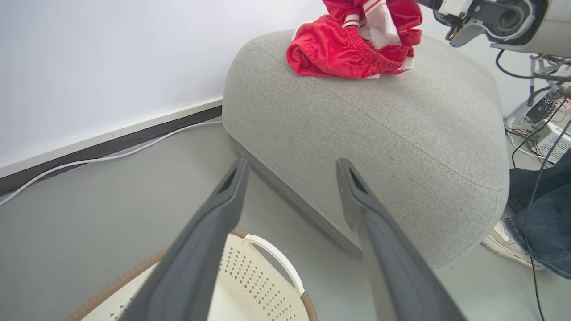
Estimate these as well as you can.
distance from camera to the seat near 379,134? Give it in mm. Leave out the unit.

304

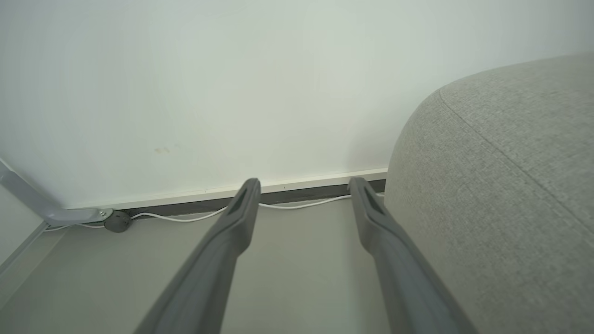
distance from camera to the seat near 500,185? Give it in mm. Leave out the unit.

136

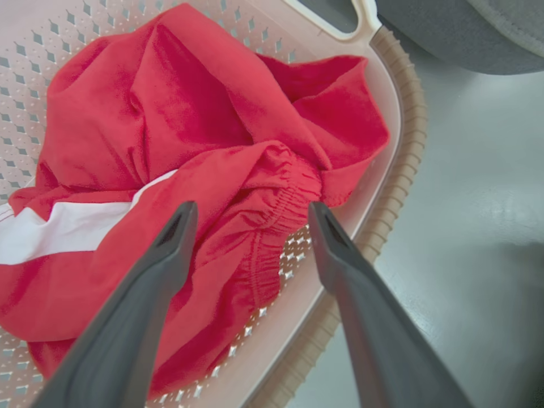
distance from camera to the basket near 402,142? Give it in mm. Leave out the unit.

140

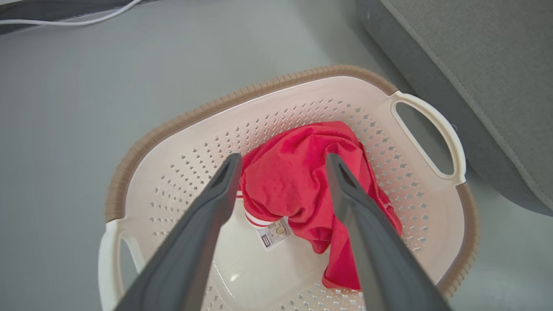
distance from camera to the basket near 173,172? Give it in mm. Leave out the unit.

184

